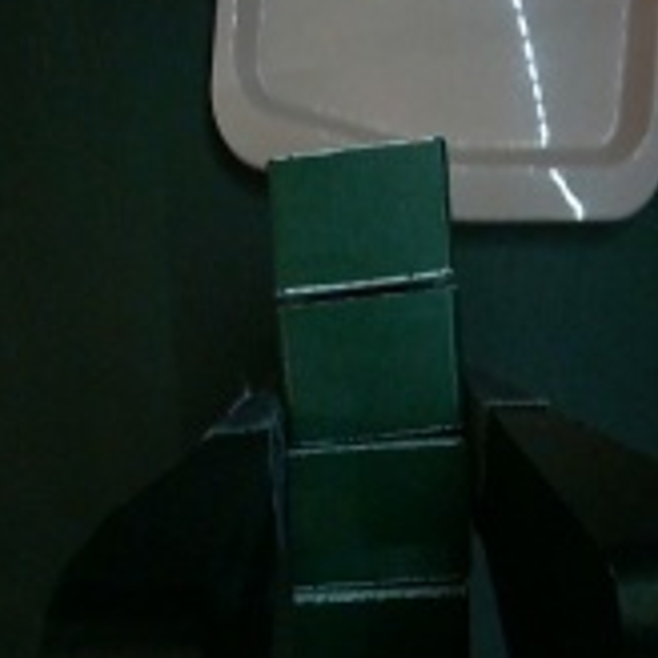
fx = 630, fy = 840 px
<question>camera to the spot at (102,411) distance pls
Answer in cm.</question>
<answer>20.9</answer>
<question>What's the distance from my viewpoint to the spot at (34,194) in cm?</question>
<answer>21.1</answer>
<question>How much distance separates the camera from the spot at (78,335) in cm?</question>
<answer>20.9</answer>
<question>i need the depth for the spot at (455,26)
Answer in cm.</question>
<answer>21.0</answer>
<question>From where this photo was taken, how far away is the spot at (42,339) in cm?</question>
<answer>20.9</answer>
